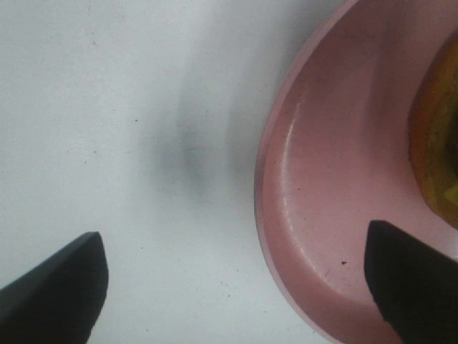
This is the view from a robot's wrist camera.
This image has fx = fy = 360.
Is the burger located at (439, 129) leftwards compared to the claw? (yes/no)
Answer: No
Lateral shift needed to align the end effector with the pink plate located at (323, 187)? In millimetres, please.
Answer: 48 right
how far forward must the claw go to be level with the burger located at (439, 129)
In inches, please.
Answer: 1.8
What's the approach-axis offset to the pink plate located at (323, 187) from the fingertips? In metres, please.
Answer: 0.059
